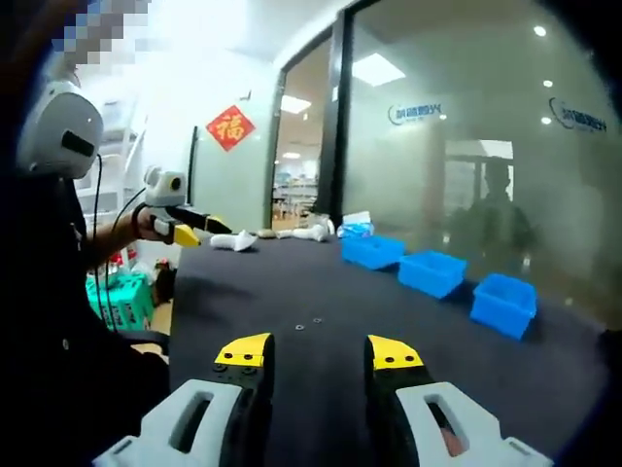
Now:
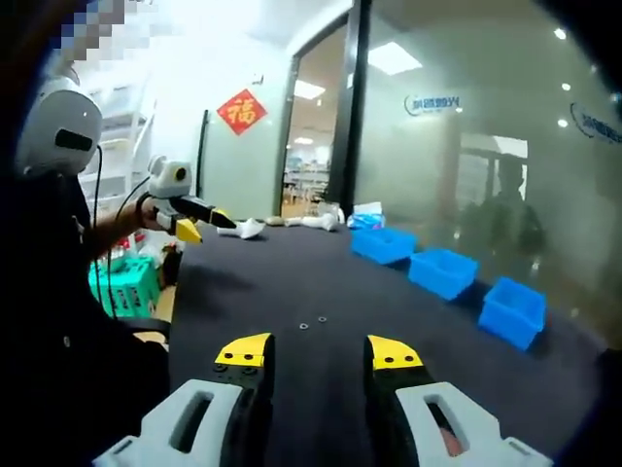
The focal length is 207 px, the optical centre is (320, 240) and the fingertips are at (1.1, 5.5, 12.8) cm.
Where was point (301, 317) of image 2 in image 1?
[297, 320]
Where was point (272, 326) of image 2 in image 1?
[270, 328]
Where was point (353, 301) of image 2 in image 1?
[346, 303]
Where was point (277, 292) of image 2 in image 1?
[272, 299]
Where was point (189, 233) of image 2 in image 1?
[187, 237]
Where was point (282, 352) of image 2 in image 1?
[280, 353]
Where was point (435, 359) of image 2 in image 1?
[431, 353]
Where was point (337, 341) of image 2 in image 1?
[335, 341]
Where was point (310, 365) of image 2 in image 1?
[309, 365]
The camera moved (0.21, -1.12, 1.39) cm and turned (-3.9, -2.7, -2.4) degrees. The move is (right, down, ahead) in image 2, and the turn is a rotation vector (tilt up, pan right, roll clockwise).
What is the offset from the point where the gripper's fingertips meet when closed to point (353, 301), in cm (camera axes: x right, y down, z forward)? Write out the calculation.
Match in image 1: (346, 303)
Lens distortion: too large to triangulate
Estimated depth ≈ 30.4 cm
Right of the camera ≈ 5.0 cm
Down from the camera ≈ 9.3 cm
Offset = (right, down, depth) − fingertips = (5.0, 9.3, 30.4) − (1.1, 5.5, 12.8) = (3.9, 3.8, 17.6) cm
Would closing now pinch that exact spot? no
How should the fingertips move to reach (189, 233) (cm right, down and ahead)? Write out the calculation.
Match in image 1: (187, 237)
Lens distortion: too large to triangulate
Estimated depth ≈ 24.6 cm
Right of the camera ≈ -18.4 cm
Down from the camera ≈ -0.9 cm
Offset = (right, down, depth) − fingertips = (-18.4, -0.9, 24.6) − (1.1, 5.5, 12.8) = (-19.5, -6.4, 11.8) cm
Would closing now pinch that exact spot? no
